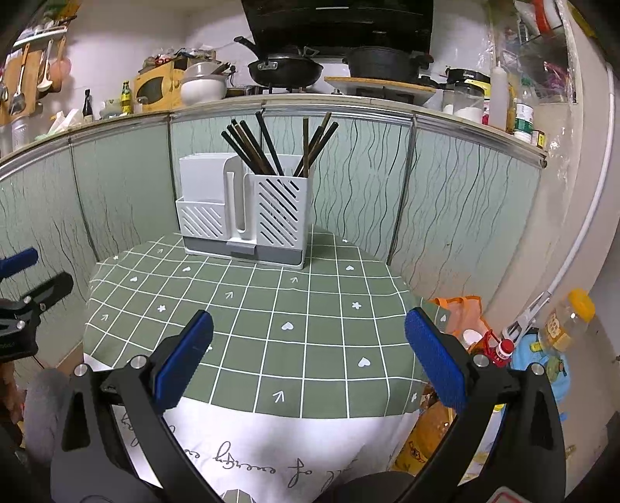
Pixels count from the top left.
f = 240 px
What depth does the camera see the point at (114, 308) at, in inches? Roughly 11.1 inches
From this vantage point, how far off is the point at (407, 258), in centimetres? Roughly 69.6 centimetres
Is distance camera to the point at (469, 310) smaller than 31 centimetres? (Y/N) N
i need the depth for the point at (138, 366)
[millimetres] Roughly 61 millimetres
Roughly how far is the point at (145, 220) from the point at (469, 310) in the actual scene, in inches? Roughly 47.6 inches
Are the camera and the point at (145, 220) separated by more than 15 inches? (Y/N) Y
